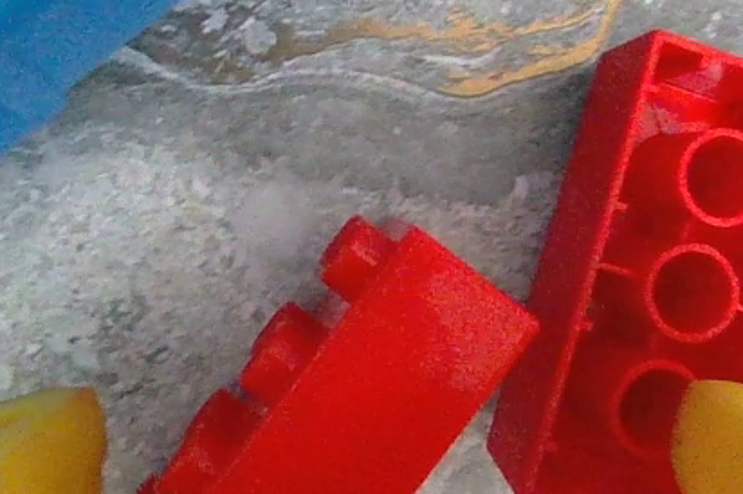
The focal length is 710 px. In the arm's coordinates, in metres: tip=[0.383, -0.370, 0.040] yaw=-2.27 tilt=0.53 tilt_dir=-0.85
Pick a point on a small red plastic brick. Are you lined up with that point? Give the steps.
Small red plastic brick: pixel (687, 235)
Going straight down, the gripper lands at: (388, 425)
Offset right in the picture ≈ 0.042 m
Offset up in the picture ≈ 0.025 m
Picture right, in the arm's axes = (cos(yaw), sin(yaw)) = (cos(-2.27), sin(-2.27)) = (-0.644, -0.765)
Picture up, in the arm's axes = (-sin(yaw), cos(yaw)) = (0.765, -0.644)
Move = offset right × picture right + offset up × picture up = 0.042 × (-0.644, -0.765) + 0.025 × (0.765, -0.644) = (-0.008, -0.048) m
Goal = tip + move = (0.383, -0.370) + (-0.008, -0.048) = (0.375, -0.418) m
Length of the move = √((-0.008)² + (-0.048)²) = 0.049 m
Lined up (within 0.02 m)? 0.049 ≥ 0.02, so no
